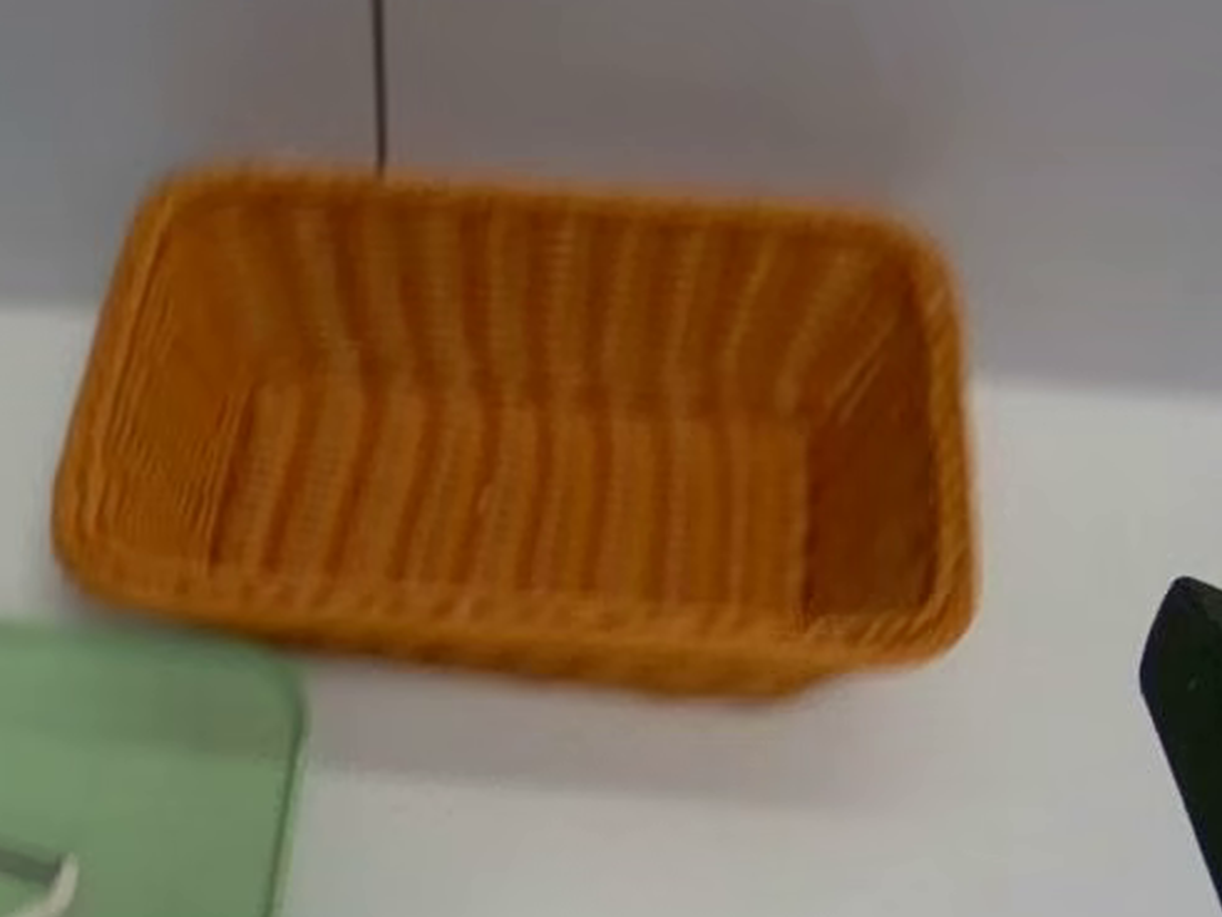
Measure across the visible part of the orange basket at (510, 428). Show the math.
Actual span ~ 29.0 cm
Edges: (80, 398), (966, 469)
Apparent span = sqrt((966 - 80)**2 + (469 - 398)**2) = 889 px
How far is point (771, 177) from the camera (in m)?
0.574
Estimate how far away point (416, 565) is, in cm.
59.7
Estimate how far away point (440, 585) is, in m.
0.593
